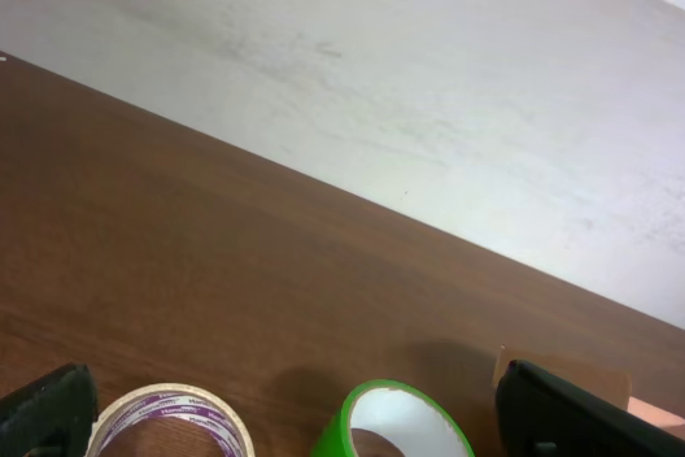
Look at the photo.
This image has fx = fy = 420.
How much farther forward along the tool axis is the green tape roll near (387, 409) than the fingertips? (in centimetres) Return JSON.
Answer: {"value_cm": 13.3}
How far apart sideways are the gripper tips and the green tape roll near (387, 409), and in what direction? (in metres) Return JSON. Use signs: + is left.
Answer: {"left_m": -0.058}
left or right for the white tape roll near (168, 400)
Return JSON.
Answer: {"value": "left"}
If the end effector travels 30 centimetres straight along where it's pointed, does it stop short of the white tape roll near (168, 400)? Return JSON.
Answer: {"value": false}
